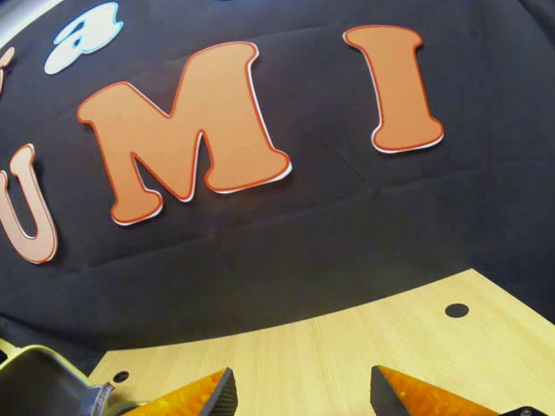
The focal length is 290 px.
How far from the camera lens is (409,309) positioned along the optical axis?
1.742 feet

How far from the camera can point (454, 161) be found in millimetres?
499

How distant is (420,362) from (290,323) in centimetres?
32.2

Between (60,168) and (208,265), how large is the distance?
40.5cm

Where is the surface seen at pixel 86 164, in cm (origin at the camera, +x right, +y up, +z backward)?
(-37.5, 11.2, -46.9)

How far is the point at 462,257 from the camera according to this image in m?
0.57

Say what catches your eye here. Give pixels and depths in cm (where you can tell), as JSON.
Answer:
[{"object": "table", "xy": [346, 346], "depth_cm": 48.1}, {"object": "open suitcase", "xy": [26, 395]}]

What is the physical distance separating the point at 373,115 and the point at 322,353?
1.698 feet

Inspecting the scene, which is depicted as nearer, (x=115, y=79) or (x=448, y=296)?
(x=115, y=79)

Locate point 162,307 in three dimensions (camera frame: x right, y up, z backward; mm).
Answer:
(-268, -249, -578)

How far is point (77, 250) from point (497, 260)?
102.5cm

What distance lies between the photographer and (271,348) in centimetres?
54.0

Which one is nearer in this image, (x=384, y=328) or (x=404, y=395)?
(x=404, y=395)

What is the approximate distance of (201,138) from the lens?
0.47 metres

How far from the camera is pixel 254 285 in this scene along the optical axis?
1.864 ft

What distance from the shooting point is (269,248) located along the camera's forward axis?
54.0 cm

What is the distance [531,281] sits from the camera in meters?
0.59
